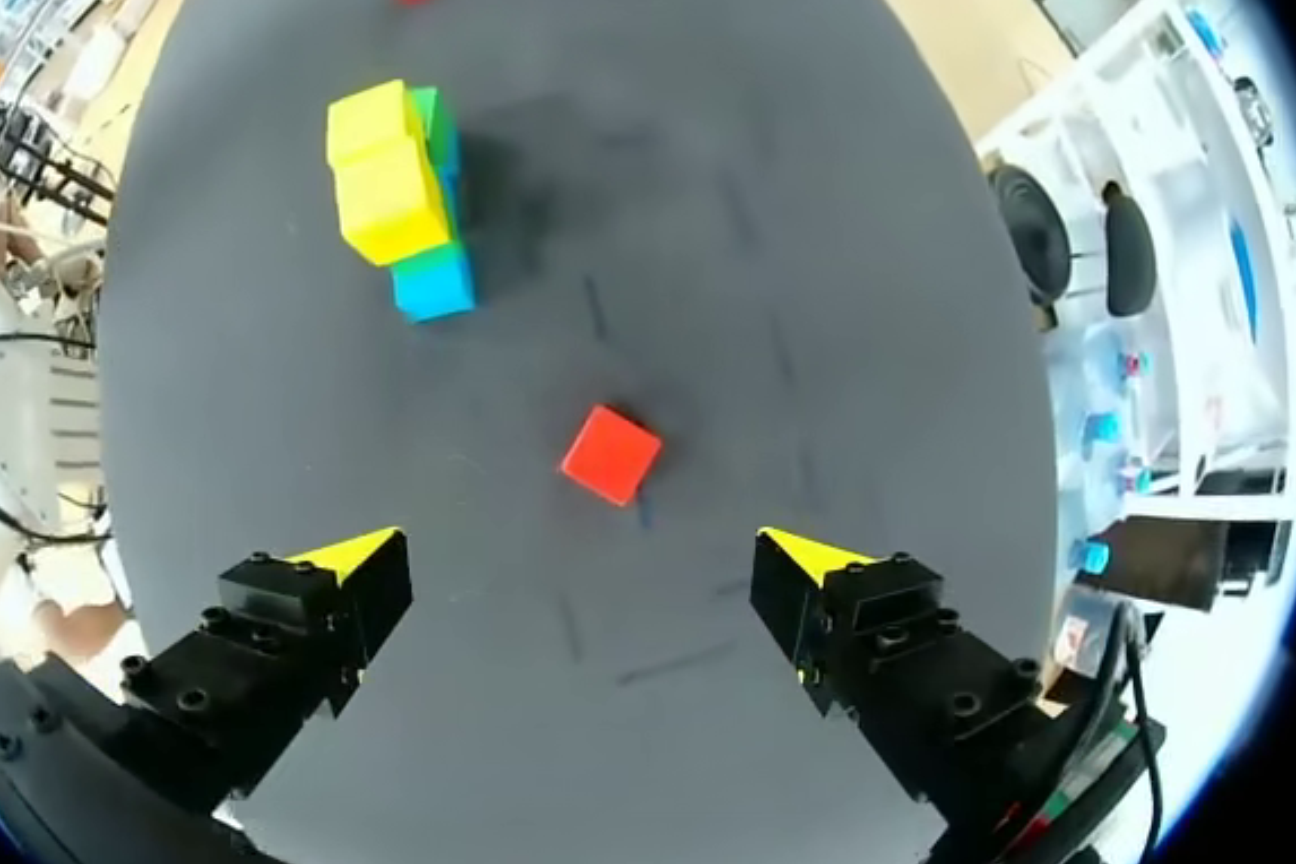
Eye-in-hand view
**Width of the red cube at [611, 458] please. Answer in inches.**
1.2

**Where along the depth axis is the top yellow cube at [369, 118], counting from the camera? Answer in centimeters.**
13.8

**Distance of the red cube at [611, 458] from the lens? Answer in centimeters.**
18.5

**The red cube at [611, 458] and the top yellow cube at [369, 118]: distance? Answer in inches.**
6.2

